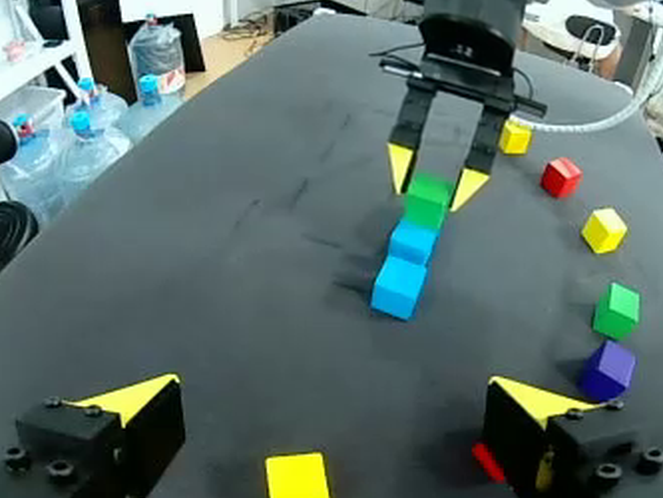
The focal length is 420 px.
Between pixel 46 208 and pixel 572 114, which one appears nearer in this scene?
pixel 572 114

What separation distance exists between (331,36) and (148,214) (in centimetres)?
51.1

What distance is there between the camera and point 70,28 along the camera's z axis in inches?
46.73

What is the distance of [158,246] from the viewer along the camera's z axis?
34.0 centimetres

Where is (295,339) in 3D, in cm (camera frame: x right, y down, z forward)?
(-2.5, 6.3, 28.7)

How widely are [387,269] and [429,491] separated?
15.3cm

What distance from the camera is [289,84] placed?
551mm

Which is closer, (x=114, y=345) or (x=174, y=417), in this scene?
(x=174, y=417)

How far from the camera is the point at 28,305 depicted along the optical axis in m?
0.28

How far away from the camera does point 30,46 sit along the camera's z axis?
119.0 cm

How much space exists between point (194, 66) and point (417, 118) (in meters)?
2.19

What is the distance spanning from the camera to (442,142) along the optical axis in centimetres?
46.4

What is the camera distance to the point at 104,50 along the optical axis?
1500 millimetres

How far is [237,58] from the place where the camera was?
7.696ft

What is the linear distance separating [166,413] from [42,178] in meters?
1.28

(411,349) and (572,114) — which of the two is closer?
(411,349)

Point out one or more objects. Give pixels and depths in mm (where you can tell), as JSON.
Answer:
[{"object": "red cube", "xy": [486, 463]}, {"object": "yellow cube", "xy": [297, 483], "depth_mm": 194}]

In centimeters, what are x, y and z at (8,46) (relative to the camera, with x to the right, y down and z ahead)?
(-126.1, -76.7, 112.7)
